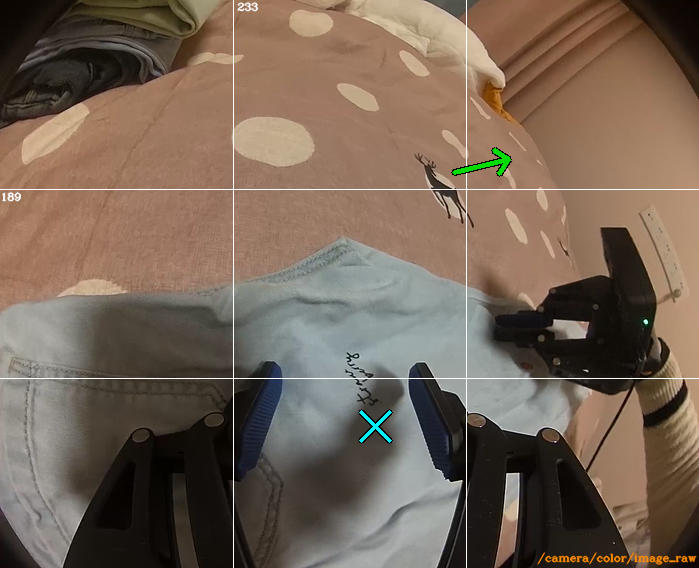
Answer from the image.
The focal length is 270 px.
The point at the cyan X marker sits 127 mm from the camera.
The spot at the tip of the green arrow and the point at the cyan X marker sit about 648 mm from each other.
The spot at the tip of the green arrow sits 494 mm from the camera.
